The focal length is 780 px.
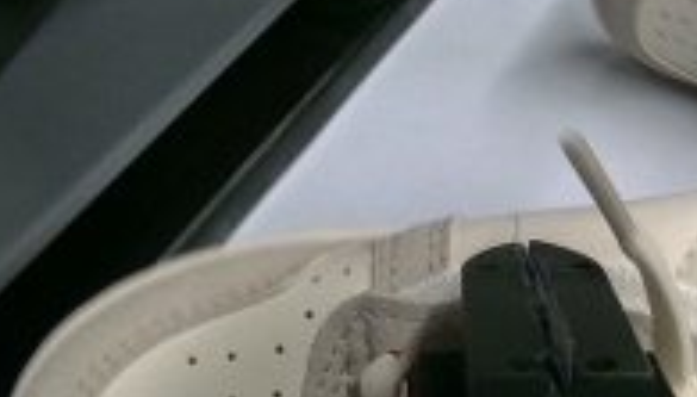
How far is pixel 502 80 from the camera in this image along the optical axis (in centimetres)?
22.9

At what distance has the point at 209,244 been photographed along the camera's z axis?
0.195m

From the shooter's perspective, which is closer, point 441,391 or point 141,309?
point 441,391

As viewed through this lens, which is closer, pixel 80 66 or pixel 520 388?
pixel 520 388

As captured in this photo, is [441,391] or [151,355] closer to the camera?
[441,391]

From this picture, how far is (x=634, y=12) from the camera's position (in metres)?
0.193

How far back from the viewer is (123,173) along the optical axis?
20.2cm

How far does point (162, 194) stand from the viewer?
0.197 metres

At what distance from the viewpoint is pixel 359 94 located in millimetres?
230

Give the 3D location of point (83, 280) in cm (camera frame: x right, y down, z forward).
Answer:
(-5.9, 1.9, 18.3)

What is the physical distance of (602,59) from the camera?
23.2 cm

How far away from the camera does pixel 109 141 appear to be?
0.224 m

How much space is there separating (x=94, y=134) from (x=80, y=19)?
0.167 feet

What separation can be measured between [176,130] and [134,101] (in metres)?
0.030

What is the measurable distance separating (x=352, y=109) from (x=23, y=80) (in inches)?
3.79

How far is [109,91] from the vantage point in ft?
0.775

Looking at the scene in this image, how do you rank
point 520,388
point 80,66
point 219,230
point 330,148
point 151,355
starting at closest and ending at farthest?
point 520,388, point 151,355, point 219,230, point 330,148, point 80,66

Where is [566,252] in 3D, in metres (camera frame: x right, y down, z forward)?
(0.033, 0.008, 0.113)

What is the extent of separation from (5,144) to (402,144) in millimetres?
108

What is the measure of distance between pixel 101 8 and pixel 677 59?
17.5 cm

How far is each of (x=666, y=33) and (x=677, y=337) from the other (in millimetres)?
119

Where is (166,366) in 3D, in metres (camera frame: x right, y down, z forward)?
(-0.030, 0.028, 0.132)

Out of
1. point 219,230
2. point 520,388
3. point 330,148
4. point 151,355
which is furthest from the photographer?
point 330,148
